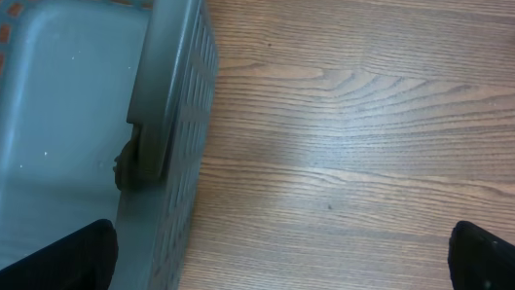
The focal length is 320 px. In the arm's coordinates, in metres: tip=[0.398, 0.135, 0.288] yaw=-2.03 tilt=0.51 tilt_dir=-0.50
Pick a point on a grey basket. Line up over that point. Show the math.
Grey basket: pixel (90, 43)
Spot straight below the gripper: (273, 165)
Gap right in the image ≈ -0.228 m
Gap up in the image ≈ 0.149 m
Image right, in the arm's axes = (cos(yaw), sin(yaw)) = (cos(-2.03), sin(-2.03)) = (-0.443, -0.896)
Image up, in the arm's axes = (-sin(yaw), cos(yaw)) = (0.896, -0.443)
Move = gap right · image right + gap up · image up = -0.228 · (-0.443, -0.896) + 0.149 · (0.896, -0.443) = (0.235, 0.138) m
Target = tip + move = (0.398, 0.135) + (0.235, 0.138) = (0.633, 0.273) m
Distance to move = √(0.235² + 0.138²) = 0.273 m
Lined up to begin with (within 0.02 m)? 0.273 ≥ 0.02, so no
